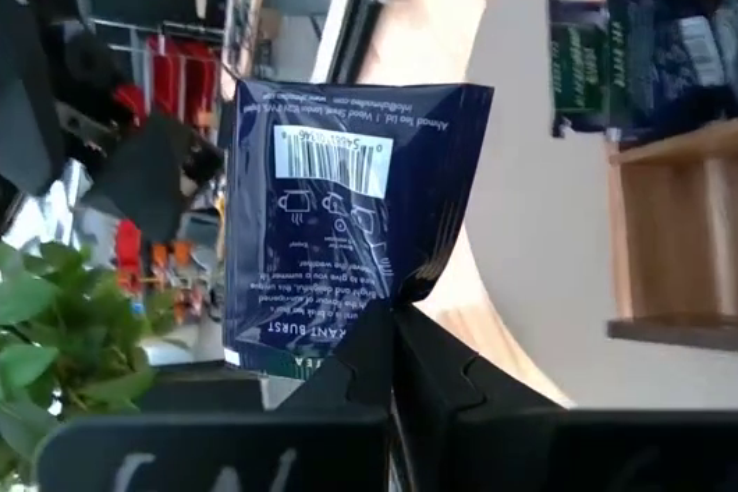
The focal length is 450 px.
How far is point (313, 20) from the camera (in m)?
3.134
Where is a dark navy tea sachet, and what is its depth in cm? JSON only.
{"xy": [347, 215], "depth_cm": 10.3}
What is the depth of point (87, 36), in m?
0.197
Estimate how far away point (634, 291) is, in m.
0.205
